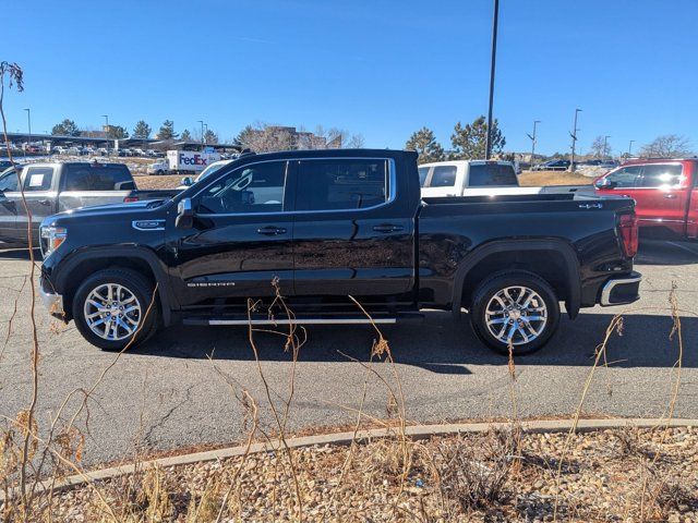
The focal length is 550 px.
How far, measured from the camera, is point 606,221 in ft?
16.6

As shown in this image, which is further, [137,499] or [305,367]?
[305,367]

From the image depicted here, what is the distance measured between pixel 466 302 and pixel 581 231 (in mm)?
1268

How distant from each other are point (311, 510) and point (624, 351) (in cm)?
401

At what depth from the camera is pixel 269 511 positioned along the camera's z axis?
273 centimetres

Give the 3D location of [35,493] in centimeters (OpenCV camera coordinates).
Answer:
(-148, 109, 261)

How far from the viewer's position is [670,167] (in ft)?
37.9

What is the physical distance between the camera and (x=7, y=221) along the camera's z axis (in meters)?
10.9

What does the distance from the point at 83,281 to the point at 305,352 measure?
229 centimetres

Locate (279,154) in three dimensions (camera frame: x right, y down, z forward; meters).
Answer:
(-0.68, -1.05, 5.41)

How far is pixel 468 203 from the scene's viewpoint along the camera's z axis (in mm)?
5398

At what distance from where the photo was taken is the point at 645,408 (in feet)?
13.5

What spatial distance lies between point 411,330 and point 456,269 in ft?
4.24

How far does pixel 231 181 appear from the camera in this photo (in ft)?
17.4

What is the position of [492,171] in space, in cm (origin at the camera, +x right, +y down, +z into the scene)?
(329, -206, 1266)

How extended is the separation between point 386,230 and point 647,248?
974 cm

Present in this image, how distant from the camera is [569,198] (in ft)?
19.2

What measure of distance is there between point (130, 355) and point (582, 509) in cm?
425

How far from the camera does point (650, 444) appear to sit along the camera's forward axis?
336 cm

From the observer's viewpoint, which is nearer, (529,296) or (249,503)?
(249,503)

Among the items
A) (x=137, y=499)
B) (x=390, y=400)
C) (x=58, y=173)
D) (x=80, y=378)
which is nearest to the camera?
(x=137, y=499)

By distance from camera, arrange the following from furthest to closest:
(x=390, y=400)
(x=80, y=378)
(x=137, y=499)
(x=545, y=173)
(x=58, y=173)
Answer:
(x=545, y=173)
(x=58, y=173)
(x=80, y=378)
(x=390, y=400)
(x=137, y=499)

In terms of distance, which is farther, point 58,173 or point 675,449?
point 58,173
